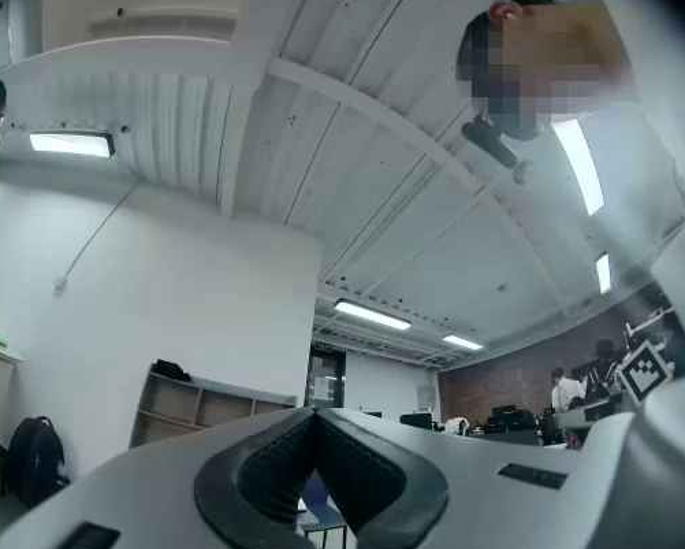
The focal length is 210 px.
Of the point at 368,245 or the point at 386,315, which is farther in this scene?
the point at 386,315

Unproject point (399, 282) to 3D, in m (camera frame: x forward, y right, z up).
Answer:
(2.772, 0.779, -0.102)

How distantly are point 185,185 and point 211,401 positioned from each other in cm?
193.6

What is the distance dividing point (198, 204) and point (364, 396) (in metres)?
4.64

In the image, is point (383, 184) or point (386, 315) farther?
point (386, 315)

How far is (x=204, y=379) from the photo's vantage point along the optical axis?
941 millimetres

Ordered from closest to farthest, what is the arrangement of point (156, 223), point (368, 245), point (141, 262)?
point (141, 262) < point (156, 223) < point (368, 245)

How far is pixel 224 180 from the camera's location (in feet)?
4.61

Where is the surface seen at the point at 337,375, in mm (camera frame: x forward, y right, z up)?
(4212, -83, -2248)

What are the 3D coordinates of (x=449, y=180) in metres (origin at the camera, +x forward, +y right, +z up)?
(1.628, 0.905, 0.807)

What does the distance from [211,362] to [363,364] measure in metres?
4.11

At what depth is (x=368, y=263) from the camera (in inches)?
98.39

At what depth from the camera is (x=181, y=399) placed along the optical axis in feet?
2.66

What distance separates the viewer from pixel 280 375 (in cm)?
120.6

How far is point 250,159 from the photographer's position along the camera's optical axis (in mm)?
1504

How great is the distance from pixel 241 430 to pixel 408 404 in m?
5.75

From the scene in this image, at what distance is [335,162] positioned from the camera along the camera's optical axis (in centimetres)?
156.7

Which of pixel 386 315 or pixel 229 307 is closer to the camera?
pixel 229 307

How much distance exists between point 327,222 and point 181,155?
150.0cm

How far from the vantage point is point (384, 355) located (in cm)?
457.4

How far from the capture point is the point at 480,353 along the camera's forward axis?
448.6 cm

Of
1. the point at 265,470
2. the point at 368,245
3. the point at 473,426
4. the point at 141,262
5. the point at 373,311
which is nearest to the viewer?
the point at 265,470

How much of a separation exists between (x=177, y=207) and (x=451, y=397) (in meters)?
6.71
